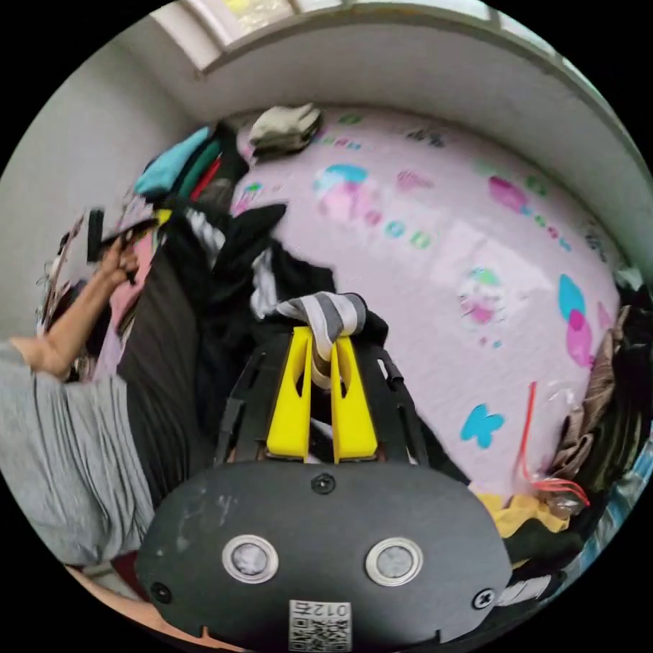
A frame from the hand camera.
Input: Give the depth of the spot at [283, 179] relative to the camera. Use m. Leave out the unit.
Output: 0.491
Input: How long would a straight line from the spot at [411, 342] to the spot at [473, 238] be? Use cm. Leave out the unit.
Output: 27.7
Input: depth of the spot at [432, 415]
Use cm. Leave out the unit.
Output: 31.4
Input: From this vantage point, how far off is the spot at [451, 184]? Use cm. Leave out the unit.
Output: 37.9
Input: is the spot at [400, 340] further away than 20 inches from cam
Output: no
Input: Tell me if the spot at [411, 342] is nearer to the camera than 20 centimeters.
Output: no
